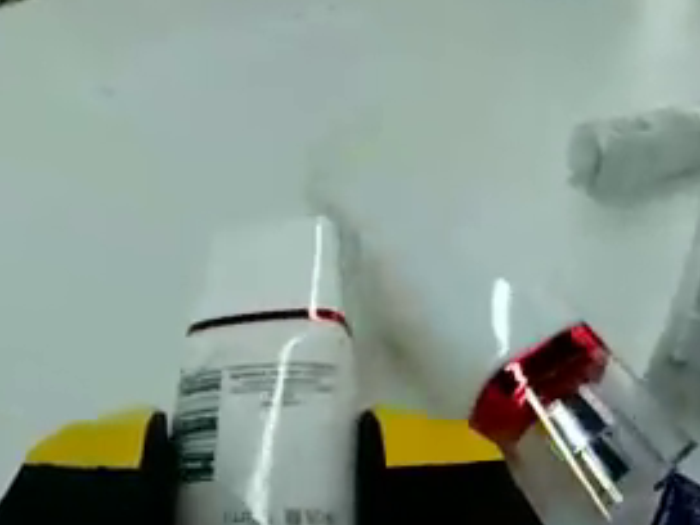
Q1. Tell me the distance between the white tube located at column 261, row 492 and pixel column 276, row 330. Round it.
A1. Around 4 centimetres

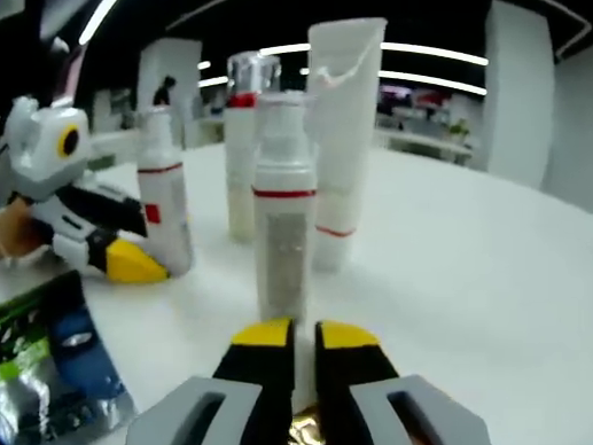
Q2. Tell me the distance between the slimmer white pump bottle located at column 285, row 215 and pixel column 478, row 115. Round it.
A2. Around 581 centimetres

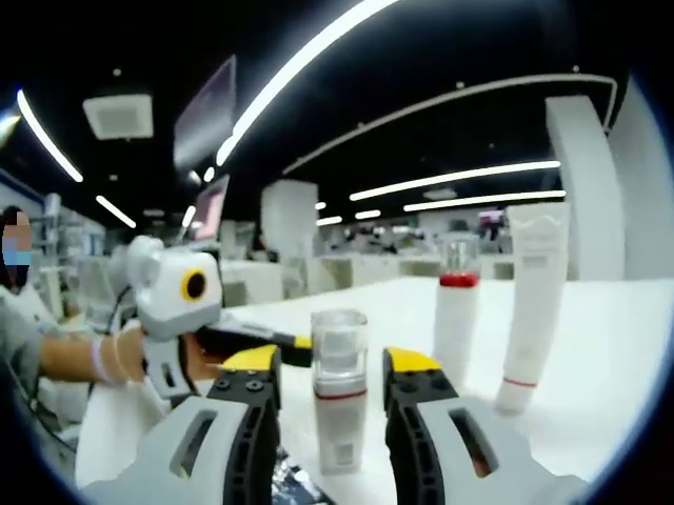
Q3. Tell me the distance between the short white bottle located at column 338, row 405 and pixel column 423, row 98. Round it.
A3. Around 315 centimetres

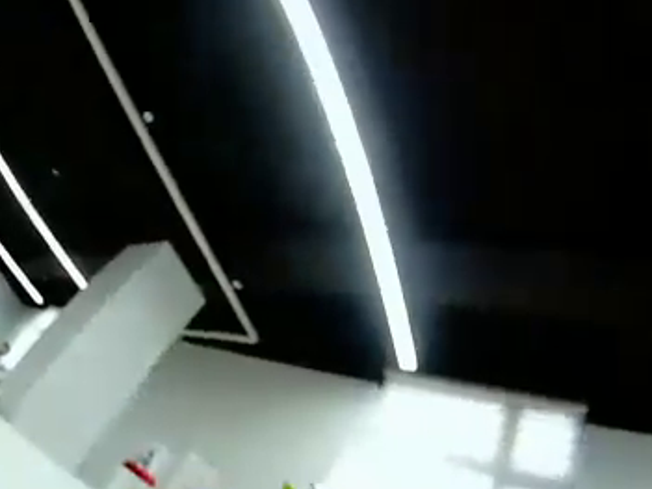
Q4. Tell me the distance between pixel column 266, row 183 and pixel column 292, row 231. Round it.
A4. Around 41 centimetres

